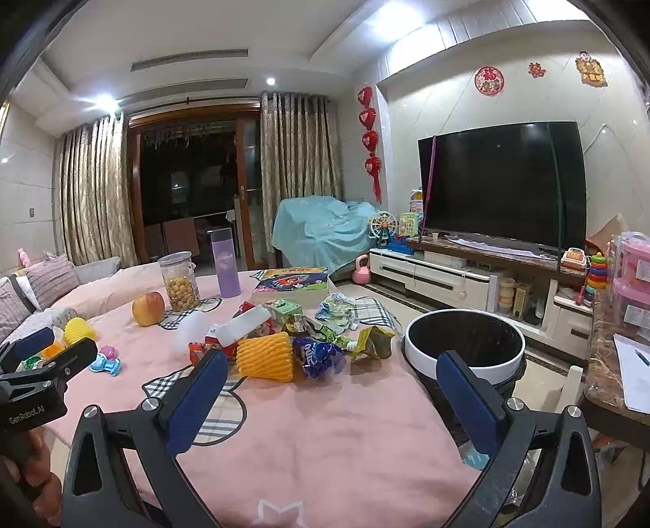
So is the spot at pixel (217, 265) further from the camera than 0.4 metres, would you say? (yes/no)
yes

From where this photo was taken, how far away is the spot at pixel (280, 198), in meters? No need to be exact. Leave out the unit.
2.8

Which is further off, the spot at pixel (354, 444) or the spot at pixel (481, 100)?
spot at pixel (481, 100)

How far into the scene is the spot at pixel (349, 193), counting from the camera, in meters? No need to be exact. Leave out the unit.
2.9

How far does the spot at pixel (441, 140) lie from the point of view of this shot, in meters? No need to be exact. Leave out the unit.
1.4

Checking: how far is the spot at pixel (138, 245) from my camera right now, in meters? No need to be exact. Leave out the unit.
2.2

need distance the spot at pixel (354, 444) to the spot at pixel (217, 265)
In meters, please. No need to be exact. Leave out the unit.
0.6

